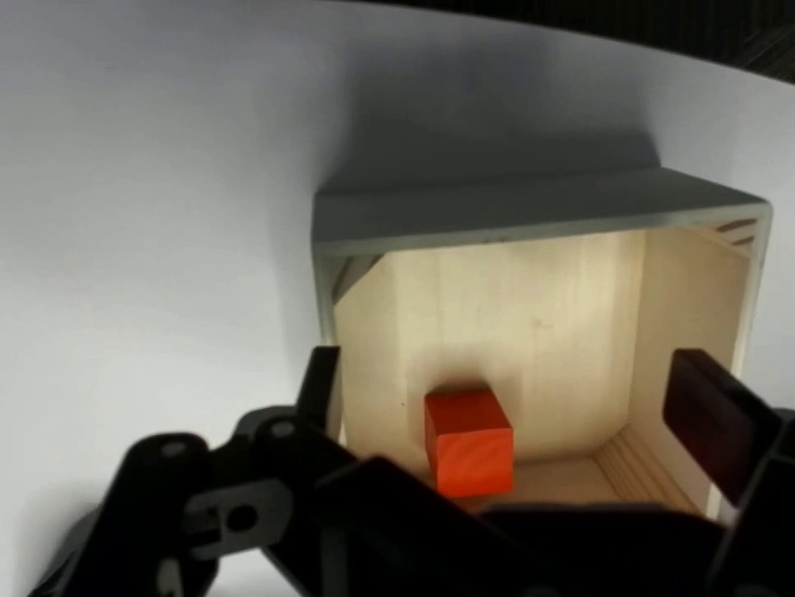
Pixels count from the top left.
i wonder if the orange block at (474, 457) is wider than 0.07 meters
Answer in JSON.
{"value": false}
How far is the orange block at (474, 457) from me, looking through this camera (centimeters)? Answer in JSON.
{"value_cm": 23.6}
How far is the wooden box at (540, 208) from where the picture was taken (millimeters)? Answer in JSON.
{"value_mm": 184}
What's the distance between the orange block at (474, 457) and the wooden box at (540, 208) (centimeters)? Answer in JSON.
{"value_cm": 10.3}
